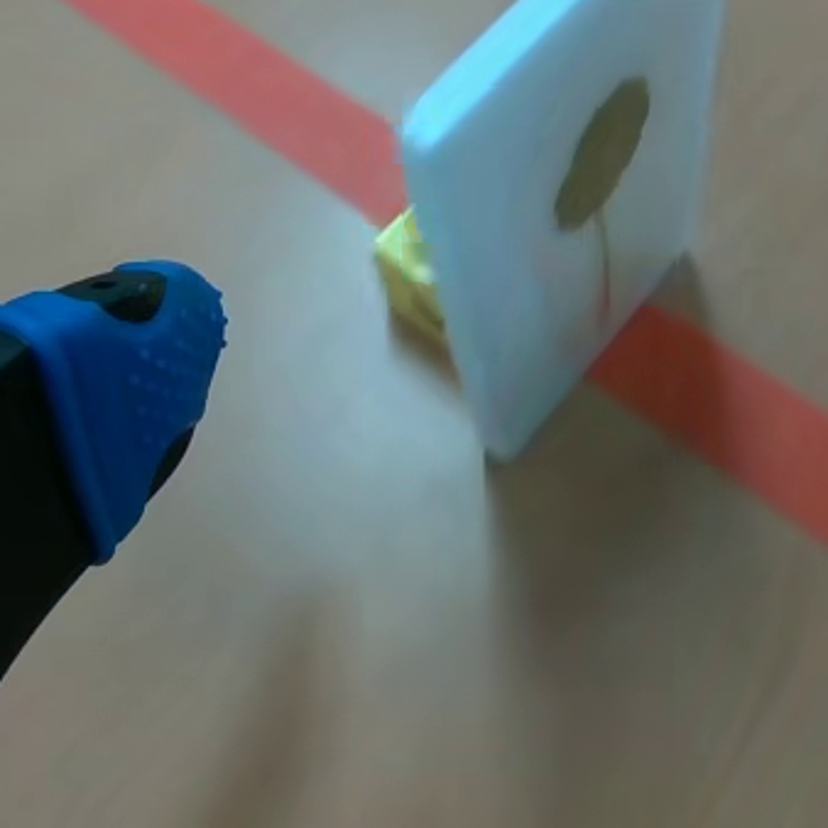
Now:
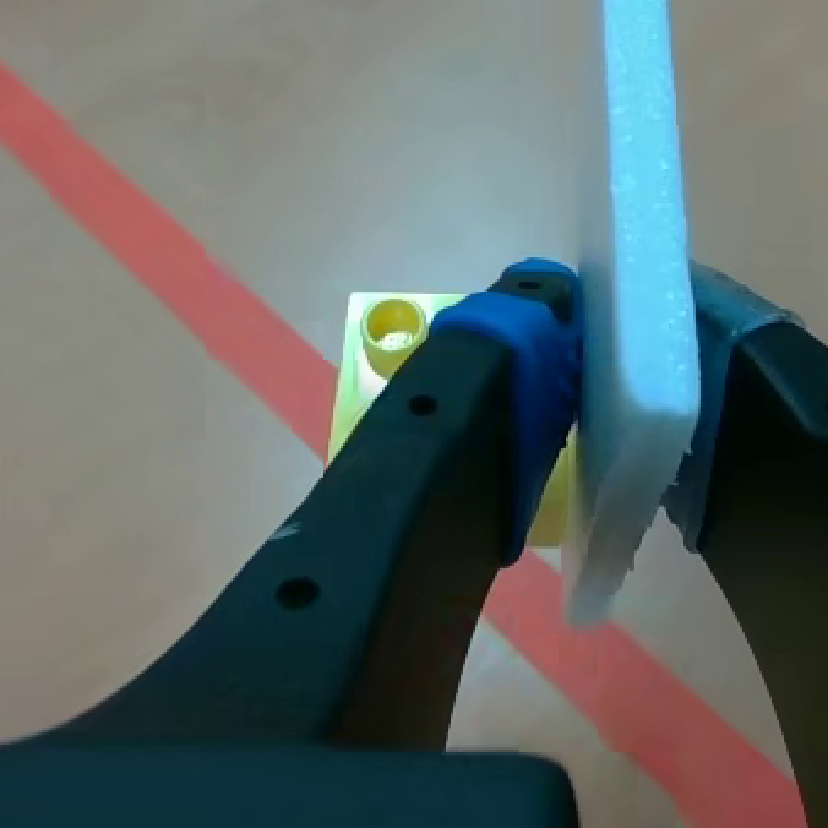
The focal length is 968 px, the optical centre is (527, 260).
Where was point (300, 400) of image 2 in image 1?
[263, 134]
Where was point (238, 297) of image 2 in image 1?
[172, 24]
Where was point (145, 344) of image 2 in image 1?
[56, 83]
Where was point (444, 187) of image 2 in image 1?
out of view
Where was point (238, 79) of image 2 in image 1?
out of view
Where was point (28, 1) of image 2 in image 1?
out of view
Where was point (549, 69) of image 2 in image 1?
out of view
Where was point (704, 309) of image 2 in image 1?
on the gripper
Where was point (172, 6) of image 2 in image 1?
out of view
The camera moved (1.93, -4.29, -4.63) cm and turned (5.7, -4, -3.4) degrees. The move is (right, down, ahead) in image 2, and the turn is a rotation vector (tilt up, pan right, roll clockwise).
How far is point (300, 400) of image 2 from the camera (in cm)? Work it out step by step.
In image 1: (263, 134)
Lens distortion: small
Without the rotation = (263, 134) rotated by (-5.7, 4, 3.4) degrees = (341, 219)
Disparity in y = 219 - 400 = -181 px
Pixels from centre = 219 - 260 = -41 px
Depth = (focal length · move down - pixels from centre · move ahead) / disparity = (968 · (-4.29) - (-41) · (-4.63)) / (-181) = (-4152.72 - 189.83) / (-181) = -4342.55 / (-181) = 24.0 cm
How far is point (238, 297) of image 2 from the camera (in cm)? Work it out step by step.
In image 1: (172, 24)
Lens distortion: small
Without the rotation = (172, 24) rotated by (-5.7, 4, 3.4) degrees = (264, 110)
Disparity in y = 110 - 297 = -187 px
Pixels from centre = 110 - 260 = -150 px
Depth = (focal length · move down - pixels from centre · move ahead) / disparity = (968 · (-4.29) - (-150) · (-4.63)) / (-187) = (-4152.72 - 694.5) / (-187) = -4847.22 / (-187) = 25.9 cm
